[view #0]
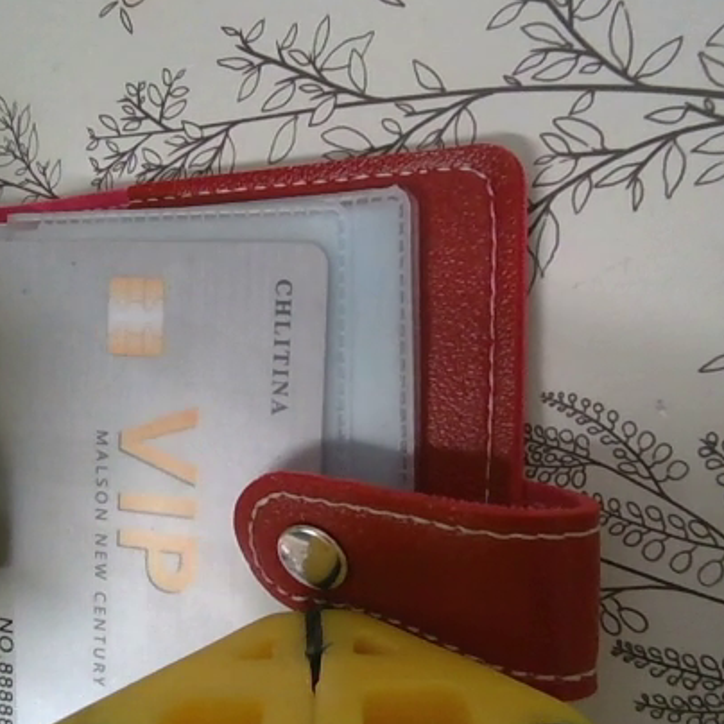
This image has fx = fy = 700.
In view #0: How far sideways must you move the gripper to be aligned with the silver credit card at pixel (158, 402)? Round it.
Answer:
0.02 metres to the left
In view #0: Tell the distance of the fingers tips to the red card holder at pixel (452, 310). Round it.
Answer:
roughly 0.05 metres
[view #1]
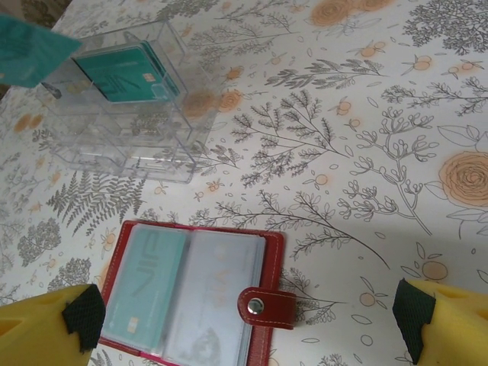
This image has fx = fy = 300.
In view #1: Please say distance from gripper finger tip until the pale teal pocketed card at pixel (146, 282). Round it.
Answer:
roughly 0.18 metres
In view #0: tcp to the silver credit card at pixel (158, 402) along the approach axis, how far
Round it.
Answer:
roughly 0.02 metres
